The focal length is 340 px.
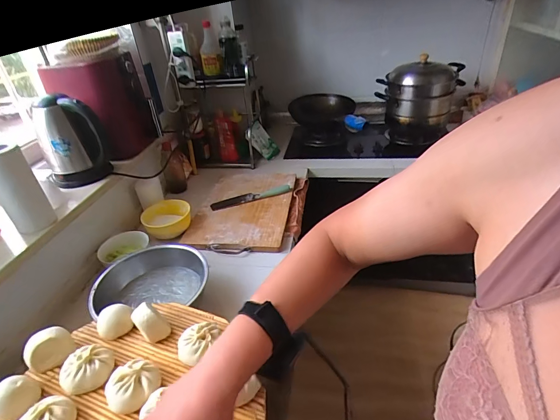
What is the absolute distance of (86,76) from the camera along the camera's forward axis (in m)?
0.985

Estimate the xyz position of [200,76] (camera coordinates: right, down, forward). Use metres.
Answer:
(-0.312, -0.522, 1.309)

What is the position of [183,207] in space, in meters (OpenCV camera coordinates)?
(-0.330, -0.010, 1.129)

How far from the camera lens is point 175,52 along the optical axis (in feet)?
3.901

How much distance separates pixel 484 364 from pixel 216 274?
0.797 metres

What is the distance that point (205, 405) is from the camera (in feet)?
1.078

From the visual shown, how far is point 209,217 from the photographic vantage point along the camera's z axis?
42.37 inches

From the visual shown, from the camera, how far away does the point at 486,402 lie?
0.204 meters

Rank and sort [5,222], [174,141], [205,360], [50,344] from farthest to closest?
[174,141]
[5,222]
[50,344]
[205,360]

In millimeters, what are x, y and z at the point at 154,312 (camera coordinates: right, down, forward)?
(-211, 172, 560)

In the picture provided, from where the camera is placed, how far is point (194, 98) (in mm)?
1359

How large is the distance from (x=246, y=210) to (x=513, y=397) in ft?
3.106

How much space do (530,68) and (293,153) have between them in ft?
3.221

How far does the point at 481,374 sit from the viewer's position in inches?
8.32

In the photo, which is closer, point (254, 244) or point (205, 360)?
point (205, 360)

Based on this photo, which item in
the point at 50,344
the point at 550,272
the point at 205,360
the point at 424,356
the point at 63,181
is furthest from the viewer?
the point at 424,356

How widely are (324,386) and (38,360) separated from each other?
98.0 centimetres

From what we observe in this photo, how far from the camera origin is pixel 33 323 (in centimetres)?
84.0

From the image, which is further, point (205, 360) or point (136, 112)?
point (136, 112)

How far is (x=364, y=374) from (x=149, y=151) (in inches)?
48.88

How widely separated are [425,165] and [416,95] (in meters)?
1.199

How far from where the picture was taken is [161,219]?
1090mm

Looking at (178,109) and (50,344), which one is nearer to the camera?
(50,344)
